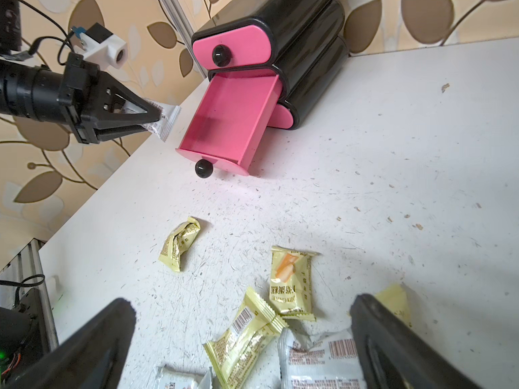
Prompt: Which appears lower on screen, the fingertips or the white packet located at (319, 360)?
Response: The white packet located at (319, 360).

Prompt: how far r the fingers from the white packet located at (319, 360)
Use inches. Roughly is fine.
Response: 6 inches.

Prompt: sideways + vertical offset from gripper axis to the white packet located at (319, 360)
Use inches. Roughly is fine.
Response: 3 inches right, 5 inches down.

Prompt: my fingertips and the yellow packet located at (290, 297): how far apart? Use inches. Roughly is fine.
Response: 6 inches.

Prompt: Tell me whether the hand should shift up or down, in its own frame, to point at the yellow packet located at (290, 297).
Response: Down.

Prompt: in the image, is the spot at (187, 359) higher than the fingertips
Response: No.

